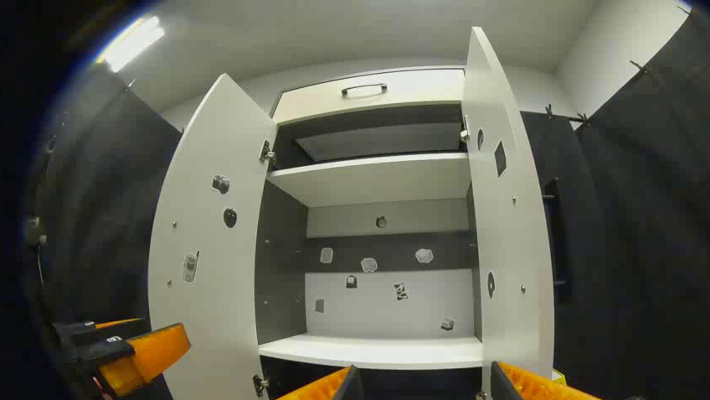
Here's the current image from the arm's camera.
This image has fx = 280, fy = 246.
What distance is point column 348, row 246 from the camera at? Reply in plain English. The range from the camera to point column 348, row 246 is 78.9 centimeters.
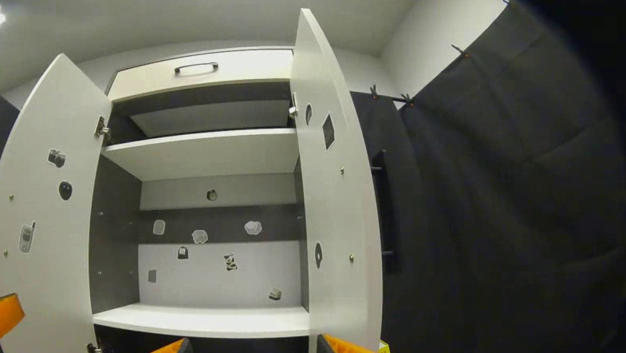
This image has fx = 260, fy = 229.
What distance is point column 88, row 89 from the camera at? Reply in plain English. The range from the camera to point column 88, row 89 is 37.4 centimeters.
